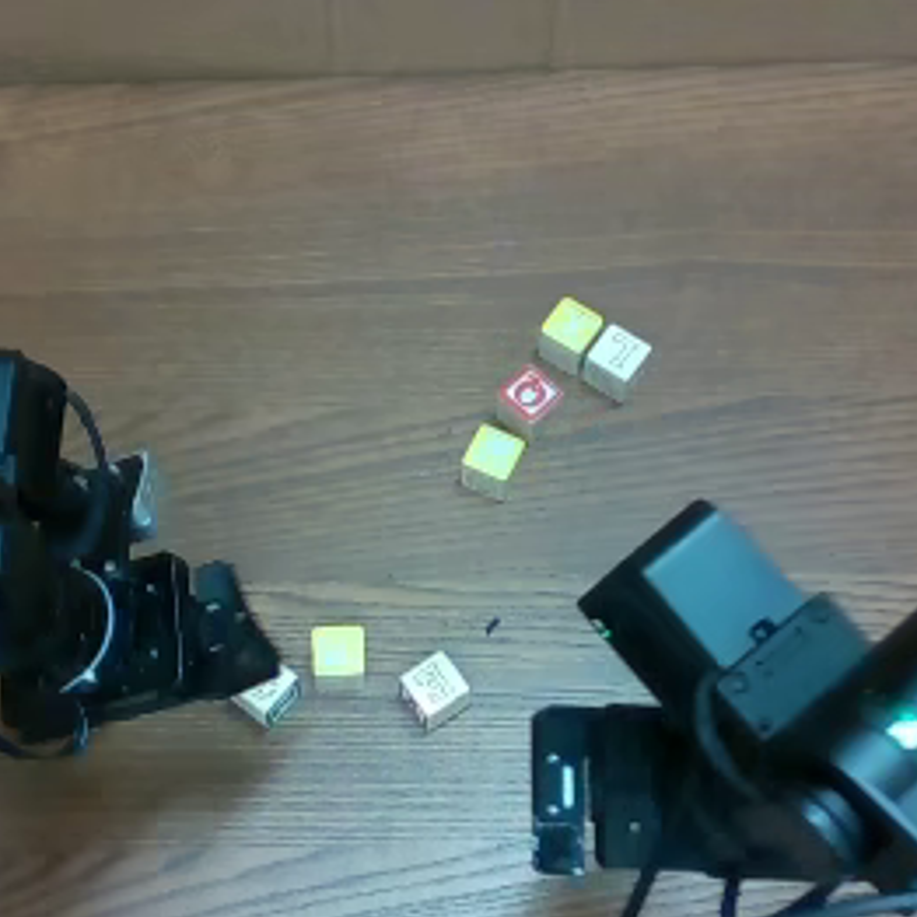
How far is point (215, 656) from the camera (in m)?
0.735
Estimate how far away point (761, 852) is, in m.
0.587
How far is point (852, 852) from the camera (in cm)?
46.4
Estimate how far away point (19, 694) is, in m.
0.756
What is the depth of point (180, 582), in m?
0.735
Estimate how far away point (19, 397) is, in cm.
66.8
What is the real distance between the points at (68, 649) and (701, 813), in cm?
28.1
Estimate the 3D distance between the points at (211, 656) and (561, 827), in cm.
18.7
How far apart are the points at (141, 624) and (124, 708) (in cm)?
4.1
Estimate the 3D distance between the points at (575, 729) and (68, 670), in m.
0.225
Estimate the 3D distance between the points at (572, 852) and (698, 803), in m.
0.073
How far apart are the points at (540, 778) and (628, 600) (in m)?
0.127
